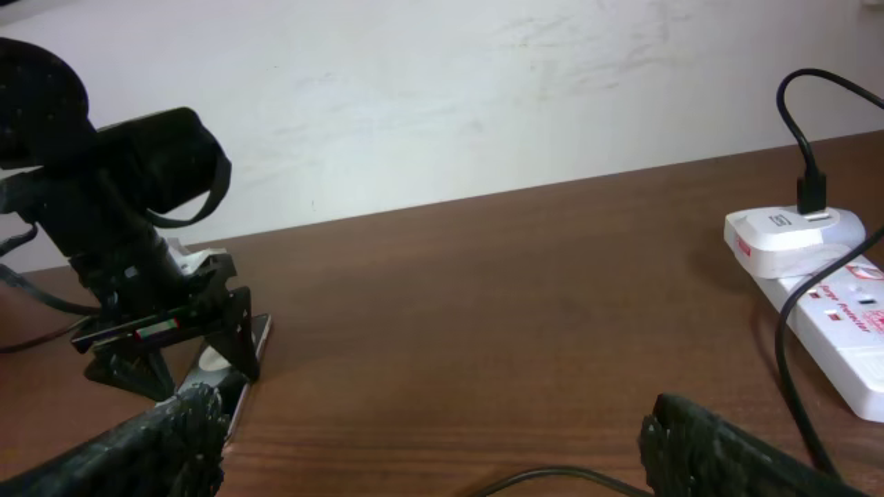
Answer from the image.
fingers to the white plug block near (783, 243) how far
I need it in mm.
316mm.

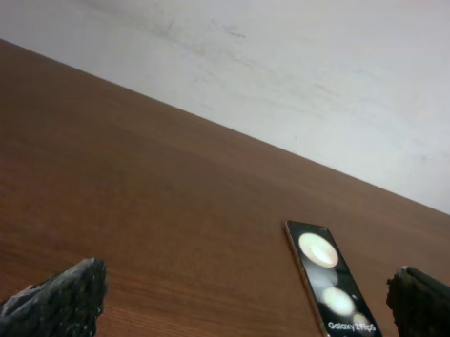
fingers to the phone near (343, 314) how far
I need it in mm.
276mm.

